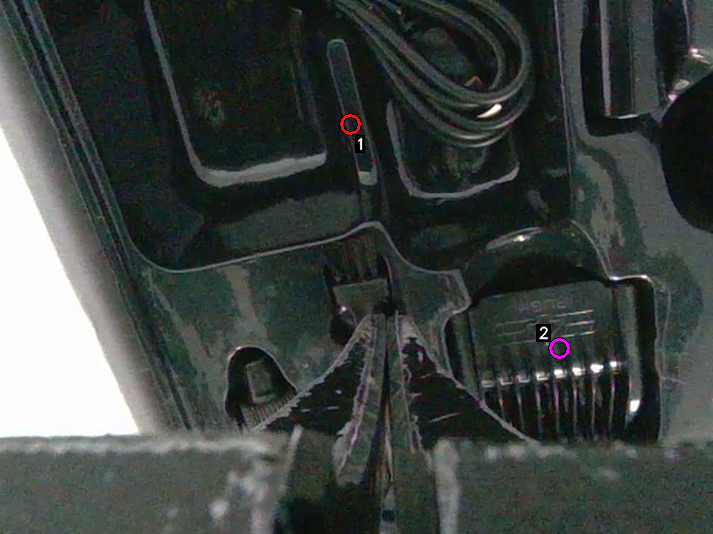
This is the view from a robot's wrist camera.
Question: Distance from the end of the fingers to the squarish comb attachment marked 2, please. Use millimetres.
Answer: 47 millimetres

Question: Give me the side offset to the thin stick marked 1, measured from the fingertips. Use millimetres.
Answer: Left 9 millimetres

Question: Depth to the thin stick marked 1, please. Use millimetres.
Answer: 148 millimetres

